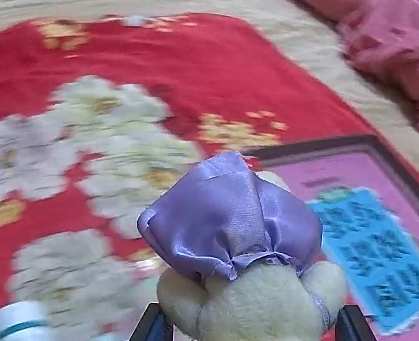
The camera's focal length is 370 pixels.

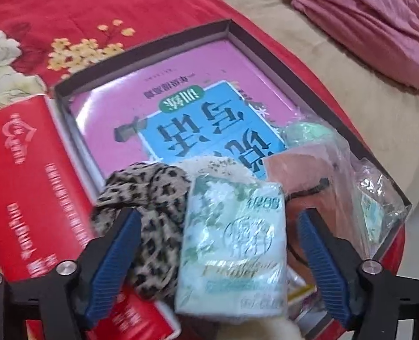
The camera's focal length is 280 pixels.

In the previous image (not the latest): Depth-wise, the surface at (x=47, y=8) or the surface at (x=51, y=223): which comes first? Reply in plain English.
Between the surface at (x=51, y=223) and the surface at (x=47, y=8), the nearer to the camera turns out to be the surface at (x=51, y=223).
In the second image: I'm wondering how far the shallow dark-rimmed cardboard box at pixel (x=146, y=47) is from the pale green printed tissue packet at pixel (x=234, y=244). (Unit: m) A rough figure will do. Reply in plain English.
The direct distance between the pale green printed tissue packet at pixel (x=234, y=244) and the shallow dark-rimmed cardboard box at pixel (x=146, y=47) works out to 0.23 m.
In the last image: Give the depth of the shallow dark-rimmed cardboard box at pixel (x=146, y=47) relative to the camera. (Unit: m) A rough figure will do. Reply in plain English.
The depth of the shallow dark-rimmed cardboard box at pixel (x=146, y=47) is 0.27 m.
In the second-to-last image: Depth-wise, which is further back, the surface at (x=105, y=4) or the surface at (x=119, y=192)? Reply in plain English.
Between the surface at (x=119, y=192) and the surface at (x=105, y=4), the one that lies farther from the camera is the surface at (x=105, y=4).
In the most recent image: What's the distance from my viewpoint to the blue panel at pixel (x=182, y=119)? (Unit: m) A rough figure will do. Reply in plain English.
The z-distance from the camera to the blue panel at pixel (x=182, y=119) is 0.26 m.
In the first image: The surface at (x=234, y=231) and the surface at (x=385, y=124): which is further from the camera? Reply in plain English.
Looking at the surface at (x=234, y=231) and the surface at (x=385, y=124), the one further back is the surface at (x=385, y=124).
